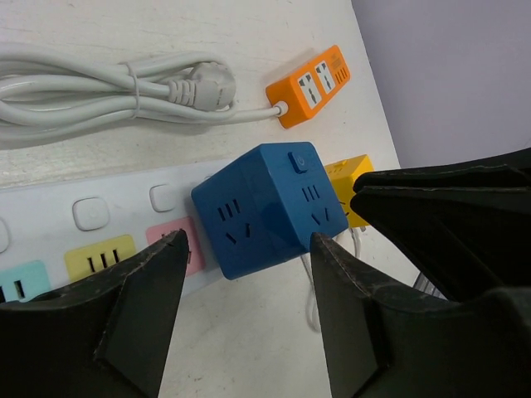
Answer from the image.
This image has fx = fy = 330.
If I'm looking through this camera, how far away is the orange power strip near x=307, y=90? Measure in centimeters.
34 cm

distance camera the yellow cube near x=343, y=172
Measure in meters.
0.34 m

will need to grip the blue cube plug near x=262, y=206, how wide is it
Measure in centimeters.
8 cm

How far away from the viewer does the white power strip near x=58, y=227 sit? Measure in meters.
0.15 m

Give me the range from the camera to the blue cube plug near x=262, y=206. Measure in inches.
6 in

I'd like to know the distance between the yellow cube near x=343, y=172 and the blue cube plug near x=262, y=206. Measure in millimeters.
197 mm

